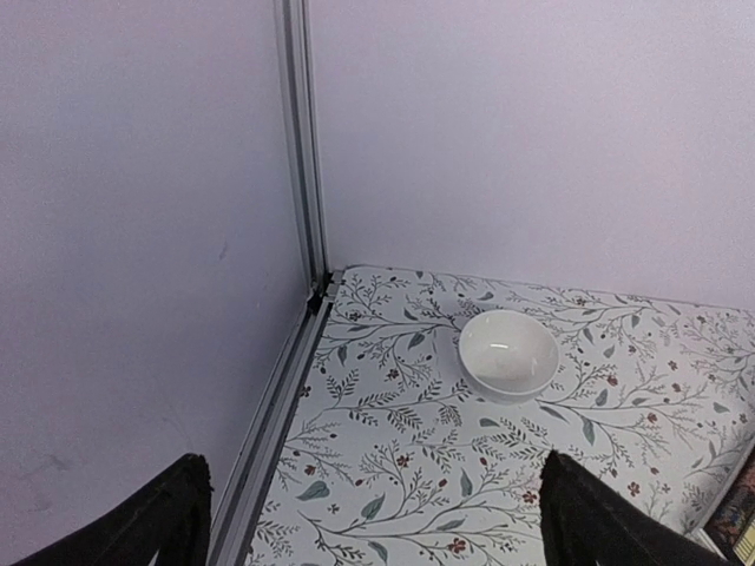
**If the gripper were to line up with the white bowl at (x=507, y=350), would it shift left or right?**
Right.

**Along the viewing direction, how far away is the white bowl at (x=507, y=350) in cm?**
45.8 cm.

